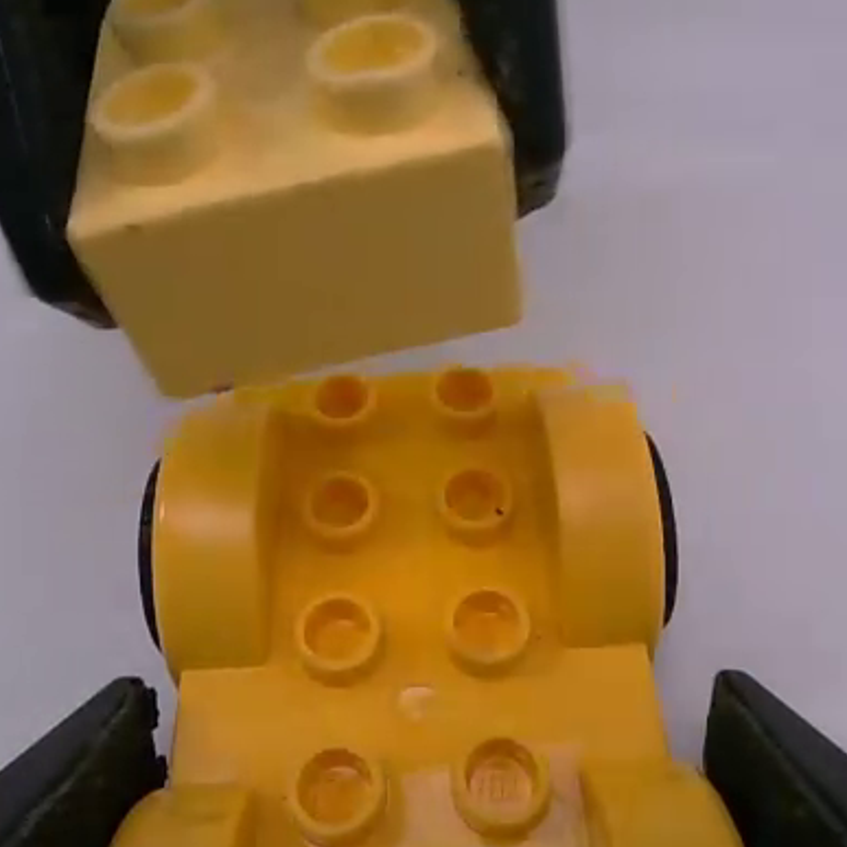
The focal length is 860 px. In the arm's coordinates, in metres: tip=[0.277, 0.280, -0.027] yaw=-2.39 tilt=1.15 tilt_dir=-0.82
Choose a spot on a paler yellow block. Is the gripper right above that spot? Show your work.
Paler yellow block: pixel (292, 204)
Where the gripper would land: (435, 727)
Error right in the picture ≈ -0.010 m
Error up in the picture ≈ 0.019 m
Picture right, in the arm's axes = (cos(yaw), sin(yaw)) = (cos(-2.39), sin(-2.39)) = (-0.731, -0.683)
Picture up, in the arm's axes = (-sin(yaw), cos(yaw)) = (0.683, -0.731)
Move = error right × picture right + error up × picture up = -0.010 × (-0.731, -0.683) + 0.019 × (0.683, -0.731) = (0.020, -0.007) m
Goal = tip + move = (0.277, 0.280) + (0.020, -0.007) = (0.297, 0.273) m
Distance to move = √(0.020² + (-0.007)²) = 0.021 m
Lined up (within 0.02 m)? 0.021 ≥ 0.02, so no
